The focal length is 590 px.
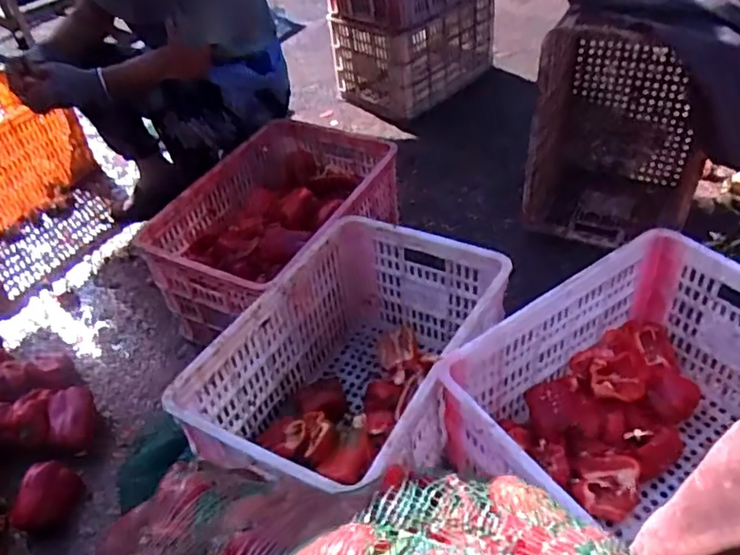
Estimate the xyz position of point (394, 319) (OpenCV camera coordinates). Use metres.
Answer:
(0.052, 0.091, 1.272)

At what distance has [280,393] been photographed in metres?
1.12

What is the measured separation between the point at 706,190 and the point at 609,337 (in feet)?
2.34

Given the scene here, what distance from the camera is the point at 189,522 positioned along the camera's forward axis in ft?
2.19

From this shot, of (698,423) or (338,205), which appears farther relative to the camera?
(338,205)

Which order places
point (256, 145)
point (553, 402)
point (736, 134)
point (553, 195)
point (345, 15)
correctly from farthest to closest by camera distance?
point (345, 15) > point (553, 195) > point (256, 145) > point (736, 134) > point (553, 402)

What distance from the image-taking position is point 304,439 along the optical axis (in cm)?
104.0

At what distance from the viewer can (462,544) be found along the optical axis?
1.474ft

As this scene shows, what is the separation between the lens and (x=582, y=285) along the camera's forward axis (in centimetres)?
95.5

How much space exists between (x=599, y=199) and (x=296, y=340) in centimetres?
89.4

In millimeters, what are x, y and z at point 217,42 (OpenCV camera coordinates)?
(-326, -504, 1273)

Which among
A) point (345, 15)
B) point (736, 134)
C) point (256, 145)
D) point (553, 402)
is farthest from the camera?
point (345, 15)

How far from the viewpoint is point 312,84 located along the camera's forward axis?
84.06 inches

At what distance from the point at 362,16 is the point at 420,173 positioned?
520 millimetres

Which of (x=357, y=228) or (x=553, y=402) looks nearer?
(x=553, y=402)

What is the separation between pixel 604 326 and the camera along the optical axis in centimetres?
107.9

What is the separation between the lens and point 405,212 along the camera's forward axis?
1.56 metres

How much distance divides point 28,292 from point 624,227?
1482 millimetres

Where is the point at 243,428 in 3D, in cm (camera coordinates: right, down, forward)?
(-22.4, 26.8, 105.3)

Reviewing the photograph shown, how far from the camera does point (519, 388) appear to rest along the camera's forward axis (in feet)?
3.35

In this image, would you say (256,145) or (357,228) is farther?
(256,145)

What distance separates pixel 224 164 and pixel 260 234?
24.1 cm

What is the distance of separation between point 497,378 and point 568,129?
87.4cm
